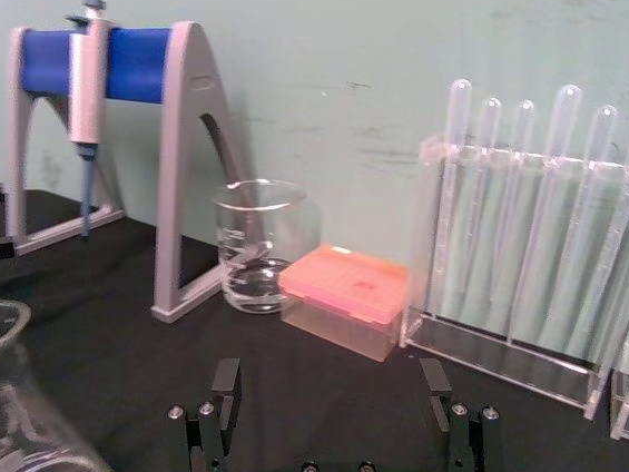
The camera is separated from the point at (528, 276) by 380 millimetres.
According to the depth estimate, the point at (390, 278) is 414 millimetres from the camera.
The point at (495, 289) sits 401 millimetres from the camera.
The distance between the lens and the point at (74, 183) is 747 millimetres.
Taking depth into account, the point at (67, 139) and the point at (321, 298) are 561 millimetres apart.
